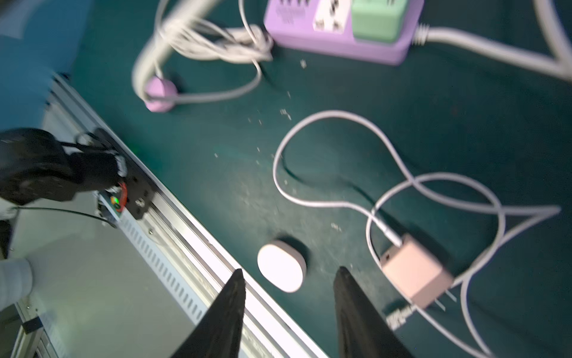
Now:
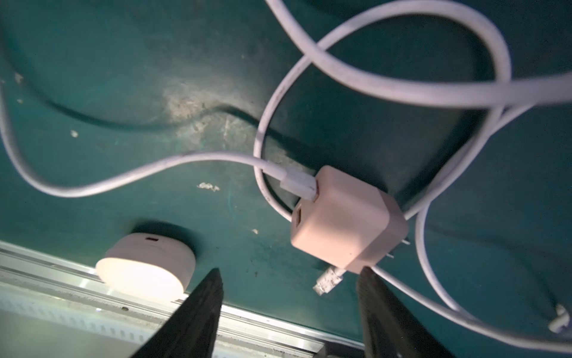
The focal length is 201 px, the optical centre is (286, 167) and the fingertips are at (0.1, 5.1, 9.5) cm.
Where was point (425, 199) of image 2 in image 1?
[467, 272]
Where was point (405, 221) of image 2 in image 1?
[452, 282]
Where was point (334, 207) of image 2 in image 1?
[409, 255]
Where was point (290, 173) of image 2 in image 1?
[388, 229]
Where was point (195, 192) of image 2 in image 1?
[326, 228]
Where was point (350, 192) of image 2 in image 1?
[420, 249]
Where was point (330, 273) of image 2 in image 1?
[398, 312]
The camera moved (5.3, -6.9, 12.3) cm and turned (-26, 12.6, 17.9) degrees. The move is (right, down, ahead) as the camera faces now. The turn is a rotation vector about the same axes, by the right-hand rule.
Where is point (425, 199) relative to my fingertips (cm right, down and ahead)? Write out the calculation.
Same point in image 1: (467, 272)
Lens distortion: small, but non-square pixels can throw off triangulation
Depth ≈ 10.8 cm
Right of the camera = (x - centre x) × depth / focal length = (425 - 286) × 10.8 / 201 = 7.5 cm
Down from the camera = (y - centre y) × depth / focal length = (199 - 167) × 10.8 / 201 = 1.7 cm
Offset = (right, down, depth) - fingertips = (7.5, 1.7, 10.8) - (0.1, 5.1, 9.5) = (7.4, -3.4, 1.3) cm
Between the fingers? no
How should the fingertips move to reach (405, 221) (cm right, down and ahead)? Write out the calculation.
Same point in image 1: (452, 282)
Lens distortion: small, but non-square pixels can throw off triangulation
Depth ≈ 9.5 cm
Right of the camera = (x - centre x) × depth / focal length = (405 - 286) × 9.5 / 201 = 5.6 cm
Down from the camera = (y - centre y) × depth / focal length = (221 - 167) × 9.5 / 201 = 2.6 cm
Offset = (right, down, depth) - fingertips = (5.6, 2.6, 9.5) - (0.1, 5.1, 9.5) = (5.5, -2.5, 0.0) cm
Between the fingers? no
